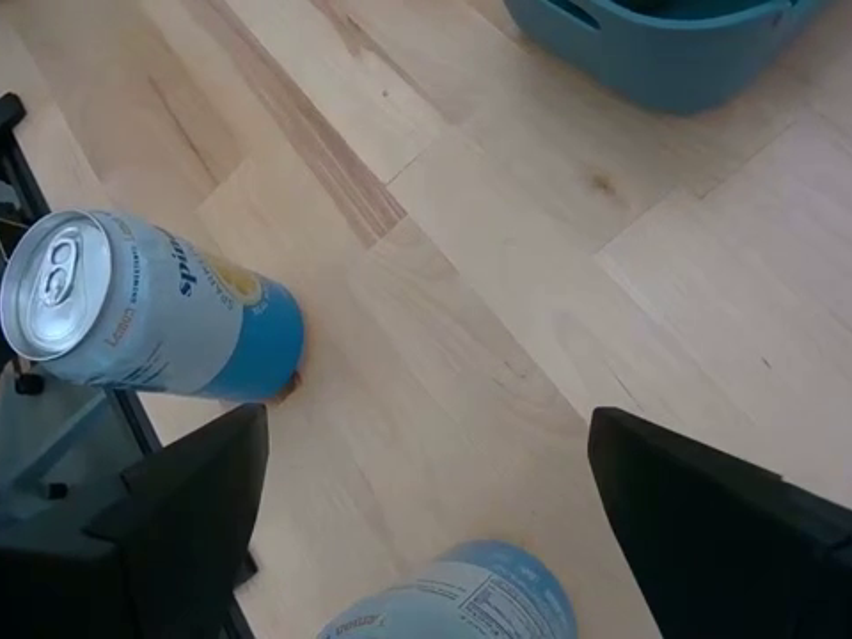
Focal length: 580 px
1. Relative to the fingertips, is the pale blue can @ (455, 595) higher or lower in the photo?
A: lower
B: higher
A
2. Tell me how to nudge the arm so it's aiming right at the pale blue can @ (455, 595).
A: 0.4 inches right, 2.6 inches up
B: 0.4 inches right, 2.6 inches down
B
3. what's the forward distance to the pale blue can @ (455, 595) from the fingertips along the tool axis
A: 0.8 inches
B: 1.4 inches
A
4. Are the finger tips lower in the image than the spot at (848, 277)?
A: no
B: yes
B
